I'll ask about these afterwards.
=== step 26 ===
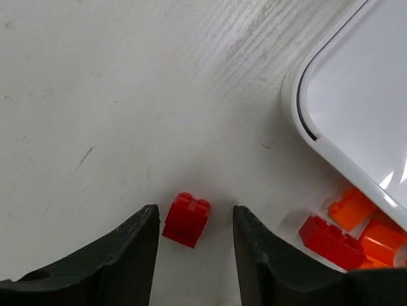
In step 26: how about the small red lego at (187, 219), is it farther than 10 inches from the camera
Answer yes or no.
No.
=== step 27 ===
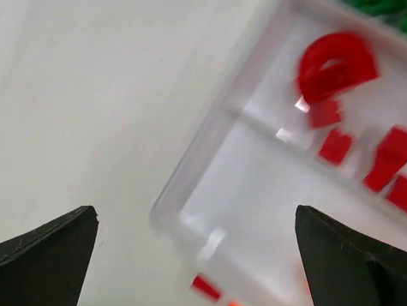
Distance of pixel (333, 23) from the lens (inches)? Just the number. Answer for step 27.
8.7
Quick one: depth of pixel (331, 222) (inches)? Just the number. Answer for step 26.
5.7
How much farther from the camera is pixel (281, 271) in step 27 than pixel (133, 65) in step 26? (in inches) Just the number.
3.7
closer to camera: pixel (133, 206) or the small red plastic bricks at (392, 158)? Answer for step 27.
small red plastic bricks at (392, 158)
